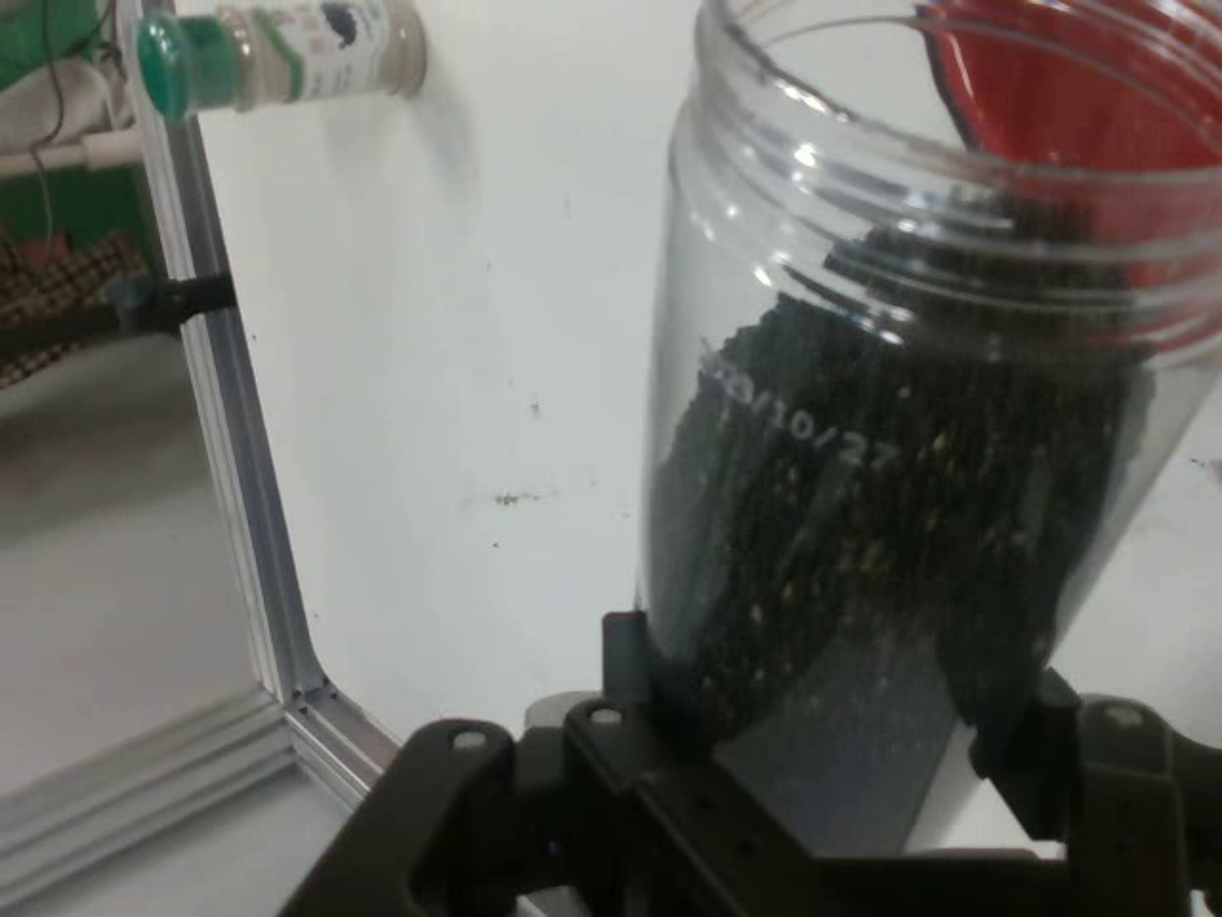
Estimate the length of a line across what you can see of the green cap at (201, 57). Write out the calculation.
Physical size: about 3.4 cm
Edge pixels: (143, 72), (236, 49)
Apparent size = sqrt((236 - 143)^2 + (72 - 49)^2) = 96 px
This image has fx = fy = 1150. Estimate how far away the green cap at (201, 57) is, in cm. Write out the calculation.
Depth = focal length * physical size / apparent size = 1150 * 3.4 / 96 = 40.7 cm
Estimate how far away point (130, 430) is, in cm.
191.0
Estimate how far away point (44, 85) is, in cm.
187.3
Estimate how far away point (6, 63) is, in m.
1.832
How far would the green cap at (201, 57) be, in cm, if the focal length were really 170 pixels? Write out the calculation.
Depth = focal length * physical size / apparent size = 170 * 3.4 / 96 = 6.0 cm
